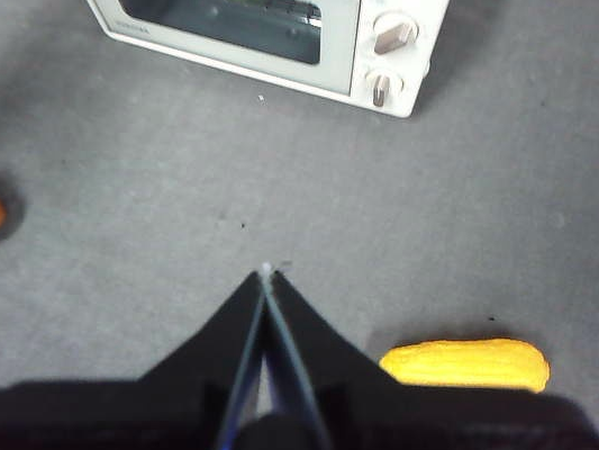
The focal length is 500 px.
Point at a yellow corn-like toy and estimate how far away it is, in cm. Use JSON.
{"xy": [511, 363], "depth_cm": 41.2}
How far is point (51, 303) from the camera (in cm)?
50.0
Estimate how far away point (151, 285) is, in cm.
50.0
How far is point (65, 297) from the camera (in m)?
0.501
